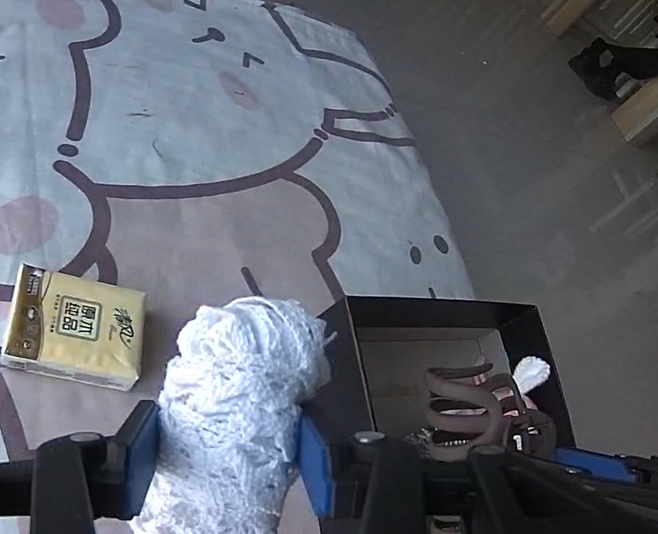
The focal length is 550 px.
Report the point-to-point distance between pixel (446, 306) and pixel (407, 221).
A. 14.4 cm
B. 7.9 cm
A
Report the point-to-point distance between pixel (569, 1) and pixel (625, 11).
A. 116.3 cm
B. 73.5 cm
B
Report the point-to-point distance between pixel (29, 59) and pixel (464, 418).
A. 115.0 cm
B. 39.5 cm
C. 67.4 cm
B
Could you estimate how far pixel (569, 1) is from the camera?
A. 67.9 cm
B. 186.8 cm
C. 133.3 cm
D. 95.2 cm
B
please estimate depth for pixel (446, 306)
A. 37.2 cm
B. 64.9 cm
A
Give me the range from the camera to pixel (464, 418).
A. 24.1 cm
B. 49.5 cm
A
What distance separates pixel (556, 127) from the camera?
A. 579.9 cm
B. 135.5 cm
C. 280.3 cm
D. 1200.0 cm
B
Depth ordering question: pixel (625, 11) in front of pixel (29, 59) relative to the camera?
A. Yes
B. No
B
